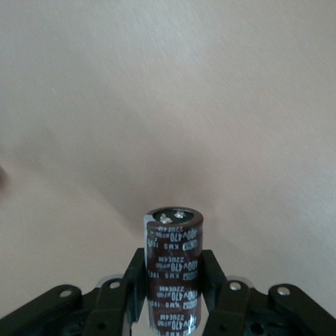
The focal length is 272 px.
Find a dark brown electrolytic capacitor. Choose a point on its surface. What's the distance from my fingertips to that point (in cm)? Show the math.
Where the fingertips would meet: at (175, 273), depth ≈ 16.4 cm
Dark brown electrolytic capacitor: at (172, 241), depth ≈ 12.4 cm
Forward = object depth - fingertip depth = 12.4 - 16.4 = -4.0 cm
Right of the fingertips ≈ 0.1 cm
Down from the fingertips ≈ -3.0 cm
Distance = √(forward² + right² + down²) = √((-4.0)² + 0.1² + (-3.0)²) = 5.0 cm
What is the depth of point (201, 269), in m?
0.14
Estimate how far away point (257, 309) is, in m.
0.11
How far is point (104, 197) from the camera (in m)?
0.20
